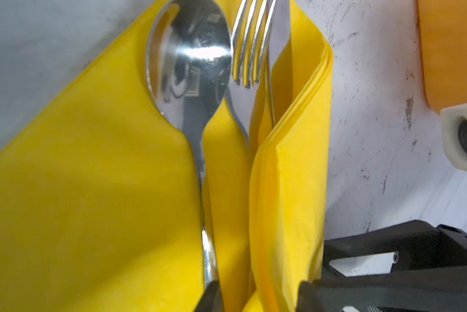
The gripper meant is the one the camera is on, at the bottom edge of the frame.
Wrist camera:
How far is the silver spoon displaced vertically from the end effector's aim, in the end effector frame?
Estimate: 69 millimeters up.
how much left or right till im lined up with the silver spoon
Estimate: 24 millimeters to the left.
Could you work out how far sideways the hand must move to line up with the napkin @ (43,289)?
66 millimeters to the left.
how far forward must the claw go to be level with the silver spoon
Estimated 40 millimeters.
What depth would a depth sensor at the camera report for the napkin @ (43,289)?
Maybe 87 millimeters.
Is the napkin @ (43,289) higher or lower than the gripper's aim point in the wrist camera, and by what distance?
That's 10 millimeters up, gripper frame.
